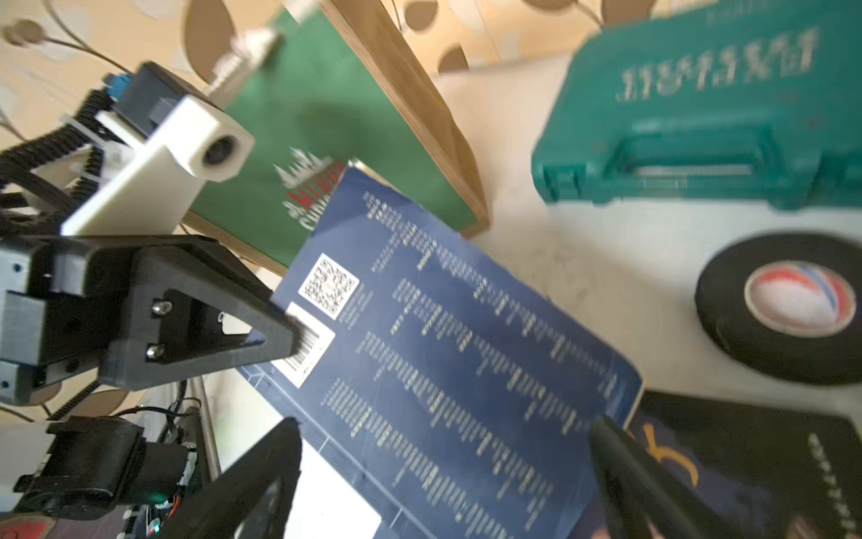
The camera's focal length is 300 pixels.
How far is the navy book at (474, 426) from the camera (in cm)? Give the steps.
Physical size ≈ 18.8 cm
Opposite edges: (281, 283), (584, 507)
Apparent size = sqrt((584 - 281)^2 + (507 - 283)^2) = 377 px
Depth = focal length * physical size / apparent size = 300 * 18.8 / 377 = 15.0 cm
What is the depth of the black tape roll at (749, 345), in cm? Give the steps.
Physical size ≈ 8.6 cm
Opposite edges: (778, 234), (778, 377)
Apparent size = 377 - 234 = 143 px
Depth = focal length * physical size / apparent size = 300 * 8.6 / 143 = 18.0 cm
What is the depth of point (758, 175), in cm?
20.8
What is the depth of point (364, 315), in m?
0.165
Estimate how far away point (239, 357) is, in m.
0.170
